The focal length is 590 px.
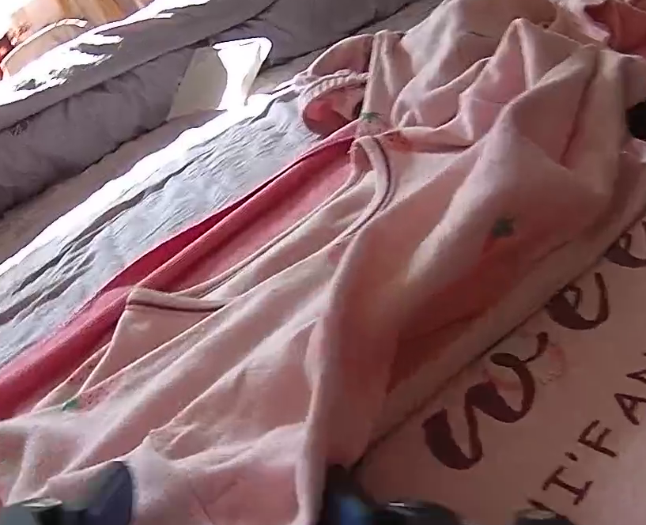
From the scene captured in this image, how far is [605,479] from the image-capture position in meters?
0.13

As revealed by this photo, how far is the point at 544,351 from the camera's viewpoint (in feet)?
0.60

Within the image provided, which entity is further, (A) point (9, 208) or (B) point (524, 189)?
(A) point (9, 208)

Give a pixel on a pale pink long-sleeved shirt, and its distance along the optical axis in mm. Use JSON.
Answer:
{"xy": [267, 394], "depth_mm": 184}

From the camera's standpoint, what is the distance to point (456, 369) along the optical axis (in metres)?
0.19

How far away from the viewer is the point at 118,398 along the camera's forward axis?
0.25m

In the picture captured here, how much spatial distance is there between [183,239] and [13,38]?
226.2 cm

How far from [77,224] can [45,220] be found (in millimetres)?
123

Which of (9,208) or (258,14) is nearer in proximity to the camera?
(9,208)

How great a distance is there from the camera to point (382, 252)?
175 millimetres

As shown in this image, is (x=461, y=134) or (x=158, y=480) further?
(x=461, y=134)

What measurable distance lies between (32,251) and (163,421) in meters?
0.47

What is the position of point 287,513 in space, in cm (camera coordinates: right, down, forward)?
(-0.8, 6.4, 14.3)

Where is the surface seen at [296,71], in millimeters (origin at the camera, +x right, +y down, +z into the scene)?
(-34, -291, 868)

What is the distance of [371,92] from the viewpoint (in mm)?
455

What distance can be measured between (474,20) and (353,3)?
24.41 inches

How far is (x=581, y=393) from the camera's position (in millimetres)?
162

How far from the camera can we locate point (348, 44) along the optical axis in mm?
526
